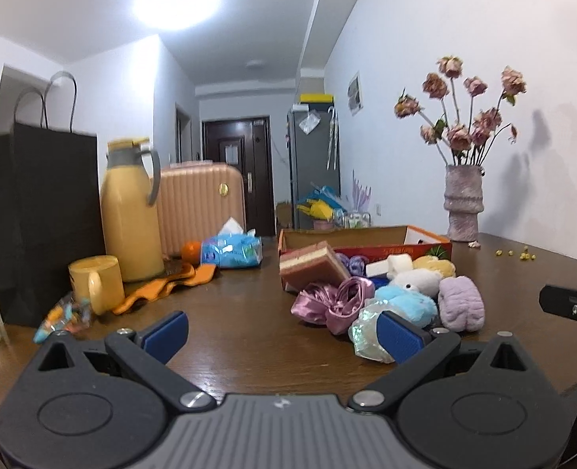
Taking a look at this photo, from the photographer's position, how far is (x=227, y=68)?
12.510 feet

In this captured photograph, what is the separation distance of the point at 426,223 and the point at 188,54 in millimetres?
3433

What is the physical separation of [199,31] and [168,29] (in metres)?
0.354

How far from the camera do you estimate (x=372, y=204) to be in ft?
7.653

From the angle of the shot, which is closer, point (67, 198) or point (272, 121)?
point (67, 198)

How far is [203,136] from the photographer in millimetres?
4816

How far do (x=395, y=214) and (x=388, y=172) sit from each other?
30.3 cm

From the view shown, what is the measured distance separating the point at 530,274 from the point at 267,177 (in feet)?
15.517

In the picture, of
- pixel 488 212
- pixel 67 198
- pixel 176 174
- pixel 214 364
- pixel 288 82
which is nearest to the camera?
pixel 214 364

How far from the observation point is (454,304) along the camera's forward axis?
0.305m

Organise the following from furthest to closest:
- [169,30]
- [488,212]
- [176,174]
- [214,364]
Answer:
[169,30]
[488,212]
[176,174]
[214,364]

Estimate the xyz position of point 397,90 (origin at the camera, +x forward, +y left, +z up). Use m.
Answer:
(1.607, -0.684, 0.901)

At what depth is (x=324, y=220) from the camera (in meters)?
2.958

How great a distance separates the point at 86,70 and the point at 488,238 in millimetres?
3937

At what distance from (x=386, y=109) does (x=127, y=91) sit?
2582 mm

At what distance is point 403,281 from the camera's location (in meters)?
0.404

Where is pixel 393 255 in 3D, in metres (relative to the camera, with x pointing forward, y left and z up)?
(0.475, -0.175, -0.035)

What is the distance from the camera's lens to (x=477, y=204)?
0.773m

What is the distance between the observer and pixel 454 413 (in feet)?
0.157

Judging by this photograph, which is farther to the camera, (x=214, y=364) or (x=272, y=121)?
(x=272, y=121)

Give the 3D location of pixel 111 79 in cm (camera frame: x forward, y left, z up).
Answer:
(251.0, 193.5, 172.6)

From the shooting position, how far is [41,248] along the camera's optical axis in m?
0.345

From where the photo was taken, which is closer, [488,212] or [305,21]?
[488,212]
